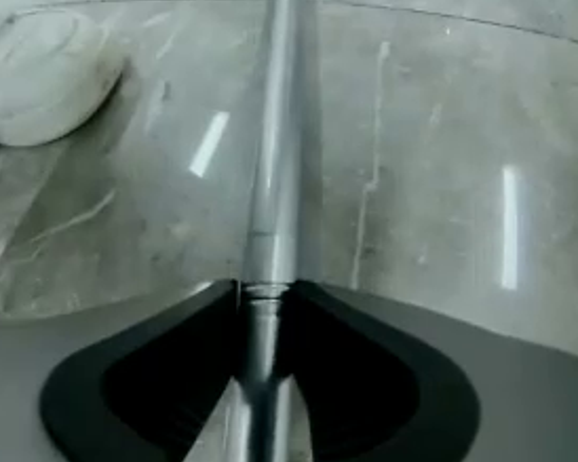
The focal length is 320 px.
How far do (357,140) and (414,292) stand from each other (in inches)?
3.22

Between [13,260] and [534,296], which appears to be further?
[13,260]

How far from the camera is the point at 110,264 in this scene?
0.15 metres

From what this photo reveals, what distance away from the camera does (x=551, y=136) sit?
0.15m

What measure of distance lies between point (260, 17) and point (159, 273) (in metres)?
0.20

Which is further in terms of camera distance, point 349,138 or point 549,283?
point 349,138

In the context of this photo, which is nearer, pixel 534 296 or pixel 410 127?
pixel 534 296

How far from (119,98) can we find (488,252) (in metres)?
0.25

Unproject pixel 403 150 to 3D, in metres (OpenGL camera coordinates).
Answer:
(0.061, 0.040, -0.160)

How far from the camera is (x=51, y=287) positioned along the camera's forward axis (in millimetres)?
154

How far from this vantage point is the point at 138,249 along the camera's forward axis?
6.16 inches

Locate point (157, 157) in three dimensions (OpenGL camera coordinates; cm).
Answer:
(-7.8, 4.1, -17.6)

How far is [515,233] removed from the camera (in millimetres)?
138

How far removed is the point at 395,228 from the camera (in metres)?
0.15

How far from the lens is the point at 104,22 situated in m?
0.25

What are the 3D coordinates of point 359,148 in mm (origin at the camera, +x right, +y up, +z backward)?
(38, 42, -164)

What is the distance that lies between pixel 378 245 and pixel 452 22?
183mm

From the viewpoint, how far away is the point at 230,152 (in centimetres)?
17.1

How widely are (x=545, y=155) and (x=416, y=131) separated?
0.08 m

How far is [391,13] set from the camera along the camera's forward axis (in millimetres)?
201

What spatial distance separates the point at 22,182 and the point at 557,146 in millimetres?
341
